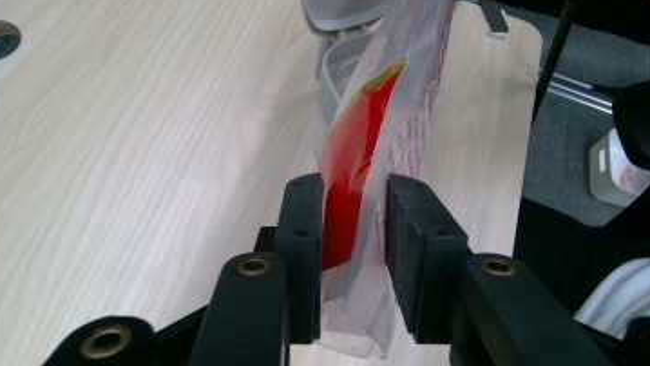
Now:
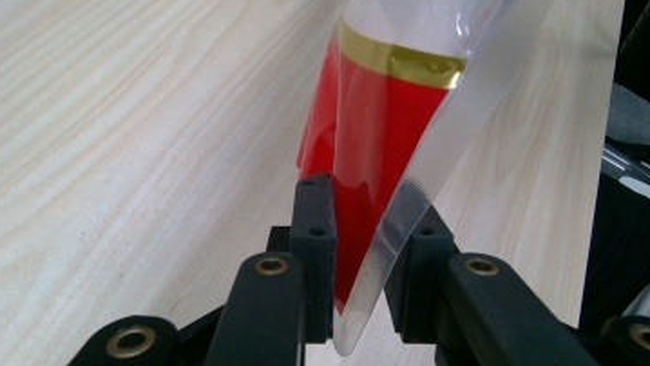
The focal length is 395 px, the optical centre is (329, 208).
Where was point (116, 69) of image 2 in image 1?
[144, 282]
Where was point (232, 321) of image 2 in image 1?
on the gripper
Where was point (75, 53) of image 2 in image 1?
[114, 277]
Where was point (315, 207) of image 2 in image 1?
on the gripper
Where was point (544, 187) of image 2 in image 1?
hidden
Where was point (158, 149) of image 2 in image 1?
hidden
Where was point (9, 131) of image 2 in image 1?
hidden
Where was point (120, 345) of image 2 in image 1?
on the gripper
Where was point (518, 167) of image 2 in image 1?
hidden
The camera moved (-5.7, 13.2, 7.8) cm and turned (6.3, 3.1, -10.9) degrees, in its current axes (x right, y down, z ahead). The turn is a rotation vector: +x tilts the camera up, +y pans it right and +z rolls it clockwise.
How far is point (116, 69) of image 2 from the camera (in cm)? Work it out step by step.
In image 1: (144, 282)
Lens distortion: small
With the camera's turn undone = (144, 282) rotated by (-6.3, -3.1, 10.9) degrees = (97, 290)
Shift in y = 290 - 69 = 221 px
Pixels from centre = 290 - 208 = 82 px
Depth = (focal length * move down - pixels from centre * move ahead) / shift = (395 * 13.2 - 82 * 7.8) / 221 = (5214 - 639.6) / 221 = 4574.4 / 221 = 20.7 cm
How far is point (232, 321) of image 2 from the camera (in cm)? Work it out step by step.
In image 1: it moves with the camera, so can't triangulate
Depth by eye ~ 6.0 cm
